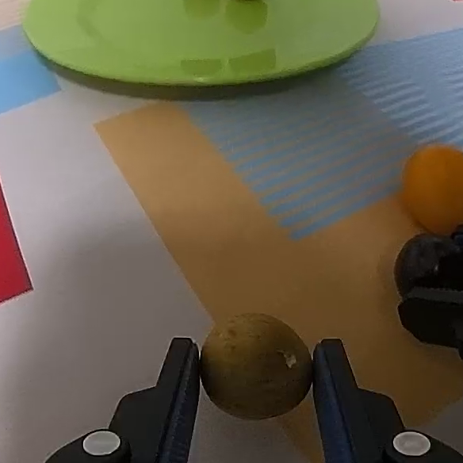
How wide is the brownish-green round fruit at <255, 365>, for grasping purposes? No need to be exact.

I'd say 26 mm.

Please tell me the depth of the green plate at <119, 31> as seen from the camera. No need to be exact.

Roughly 261 mm from the viewpoint.

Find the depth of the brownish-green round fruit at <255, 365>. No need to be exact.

106 mm or so.

